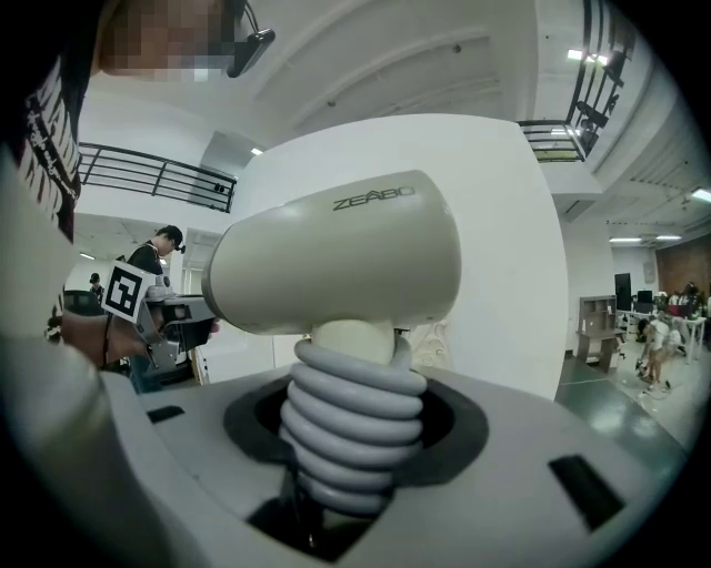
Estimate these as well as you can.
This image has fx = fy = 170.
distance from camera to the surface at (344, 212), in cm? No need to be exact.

Its depth is about 7 centimetres.

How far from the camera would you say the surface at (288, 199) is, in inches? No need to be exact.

Close to 53 inches.

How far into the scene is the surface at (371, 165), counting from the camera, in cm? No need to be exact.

I'd estimate 87 centimetres.

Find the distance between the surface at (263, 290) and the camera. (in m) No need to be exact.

Depth: 0.07 metres.

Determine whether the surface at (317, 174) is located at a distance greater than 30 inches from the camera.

Yes.

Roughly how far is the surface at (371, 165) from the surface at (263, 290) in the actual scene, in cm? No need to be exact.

Approximately 106 centimetres.

